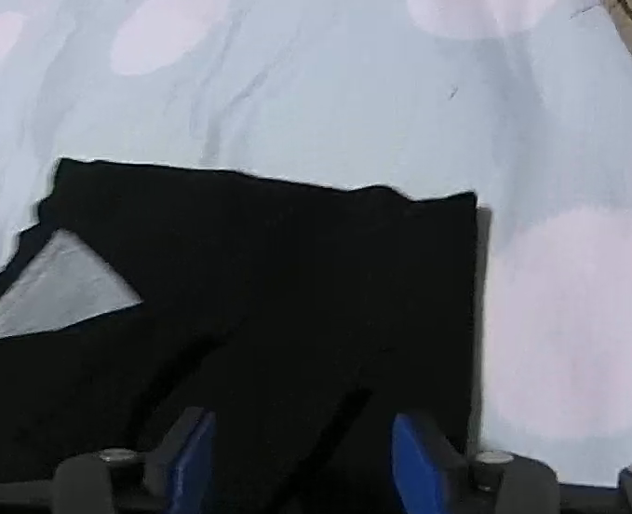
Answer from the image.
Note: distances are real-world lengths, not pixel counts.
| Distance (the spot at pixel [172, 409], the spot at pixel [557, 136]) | 16 centimeters |
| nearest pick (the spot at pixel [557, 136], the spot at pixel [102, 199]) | the spot at pixel [557, 136] |
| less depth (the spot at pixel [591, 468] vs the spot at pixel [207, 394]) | the spot at pixel [591, 468] |
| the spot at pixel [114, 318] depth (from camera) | 25 centimeters |
